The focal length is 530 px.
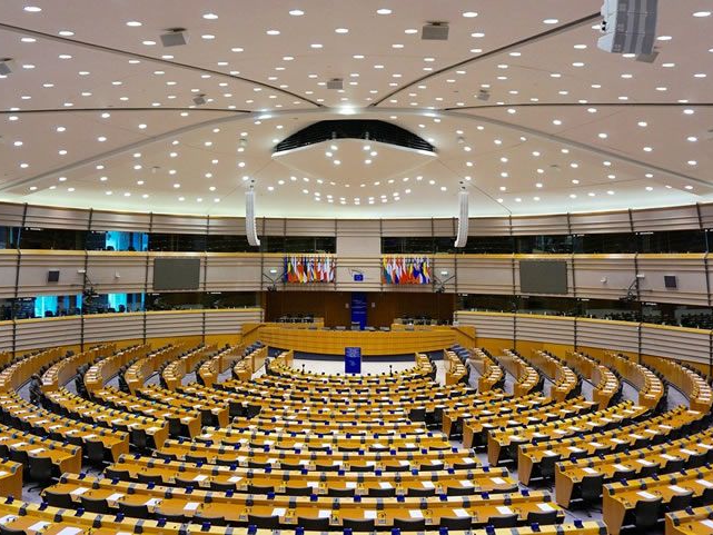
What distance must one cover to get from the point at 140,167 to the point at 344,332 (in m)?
13.5

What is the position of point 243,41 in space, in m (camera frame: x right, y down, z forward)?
(-2.16, -4.29, 10.06)

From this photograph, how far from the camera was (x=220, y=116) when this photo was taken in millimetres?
16037

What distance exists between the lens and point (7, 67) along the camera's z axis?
33.3 ft

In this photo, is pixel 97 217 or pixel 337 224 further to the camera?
pixel 337 224

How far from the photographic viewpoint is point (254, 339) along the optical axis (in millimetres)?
30744

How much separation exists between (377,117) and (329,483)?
1235 centimetres

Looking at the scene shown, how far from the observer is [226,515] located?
7749 mm

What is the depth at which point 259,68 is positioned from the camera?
11900 millimetres

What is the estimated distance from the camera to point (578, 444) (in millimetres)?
11924

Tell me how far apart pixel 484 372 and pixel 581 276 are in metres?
10.1

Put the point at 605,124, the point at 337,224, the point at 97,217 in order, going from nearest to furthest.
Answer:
the point at 605,124 < the point at 97,217 < the point at 337,224

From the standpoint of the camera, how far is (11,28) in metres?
8.56

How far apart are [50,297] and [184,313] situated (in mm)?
6808

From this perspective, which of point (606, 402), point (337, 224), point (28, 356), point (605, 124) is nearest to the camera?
point (605, 124)

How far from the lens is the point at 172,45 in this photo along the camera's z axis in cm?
939

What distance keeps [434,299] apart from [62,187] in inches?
867

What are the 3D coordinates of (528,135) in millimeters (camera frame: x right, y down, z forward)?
(5362, -4124, 16757)

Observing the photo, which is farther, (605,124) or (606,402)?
(606,402)

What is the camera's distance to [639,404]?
56.2ft

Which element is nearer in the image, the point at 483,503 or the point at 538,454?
the point at 483,503

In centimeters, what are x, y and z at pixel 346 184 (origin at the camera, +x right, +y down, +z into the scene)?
(-48, -388, 2478)

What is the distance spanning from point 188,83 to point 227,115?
3.58 metres
